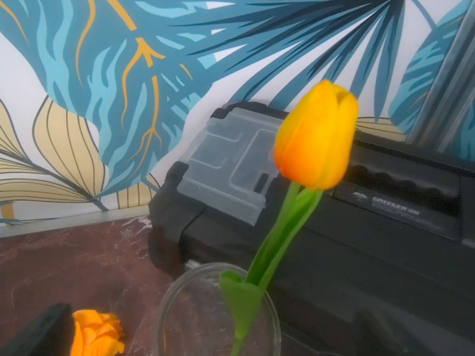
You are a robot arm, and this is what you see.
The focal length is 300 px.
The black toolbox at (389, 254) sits 18.5 cm from the gripper's fingertips.
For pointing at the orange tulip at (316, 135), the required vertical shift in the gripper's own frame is up.
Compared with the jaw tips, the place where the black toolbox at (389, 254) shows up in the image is higher.
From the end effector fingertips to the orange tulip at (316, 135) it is 7.6 cm.
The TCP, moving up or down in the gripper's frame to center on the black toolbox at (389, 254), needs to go 7.7 cm down.
